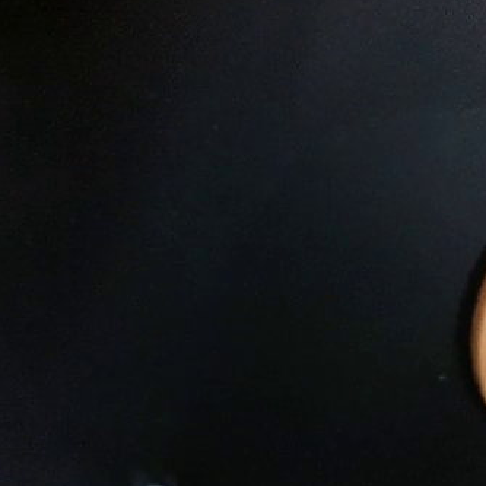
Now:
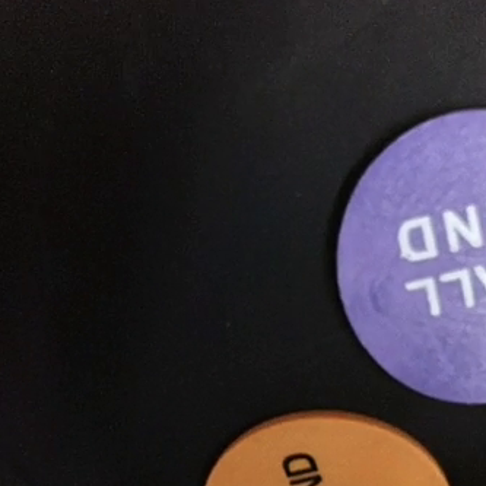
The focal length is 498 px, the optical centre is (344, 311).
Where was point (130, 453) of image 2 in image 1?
[400, 183]
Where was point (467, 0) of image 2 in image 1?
out of view
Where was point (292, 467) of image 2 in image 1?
out of view
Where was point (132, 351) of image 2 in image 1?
[466, 28]
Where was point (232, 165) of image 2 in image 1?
out of view
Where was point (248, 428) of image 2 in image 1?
out of view
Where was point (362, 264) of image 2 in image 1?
out of view
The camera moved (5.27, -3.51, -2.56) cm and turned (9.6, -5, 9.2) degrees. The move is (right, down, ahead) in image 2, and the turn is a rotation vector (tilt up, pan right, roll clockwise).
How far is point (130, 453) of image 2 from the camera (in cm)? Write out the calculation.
In image 1: (400, 183)
Lens distortion: too large to triangulate
Depth by eye ≈ 8.9 cm
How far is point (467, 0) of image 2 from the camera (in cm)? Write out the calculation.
In image 1: out of view, so can't triangulate
Depth by eye ≈ 6.6 cm
